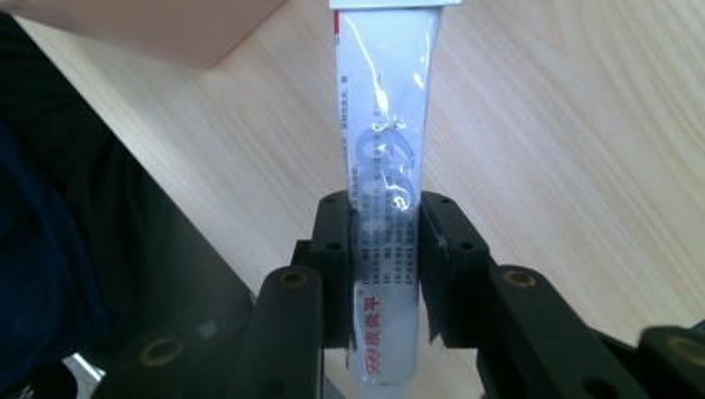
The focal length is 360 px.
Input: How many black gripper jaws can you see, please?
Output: There are two black gripper jaws.
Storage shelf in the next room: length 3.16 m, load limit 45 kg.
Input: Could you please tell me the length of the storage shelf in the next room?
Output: 3.16 m
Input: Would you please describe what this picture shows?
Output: A black two-jawed gripper holds a pale tube with red and dark printed characters above a light wood-grain surface, with a pinkish object at the top left and dark clothing on the left.
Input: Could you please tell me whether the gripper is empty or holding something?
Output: Holding something
Input: Can you tell me whether the spot at pixel [271, 175] or the white ointment tube near [383, 167] is closer to the camera?
Output: The white ointment tube near [383, 167].
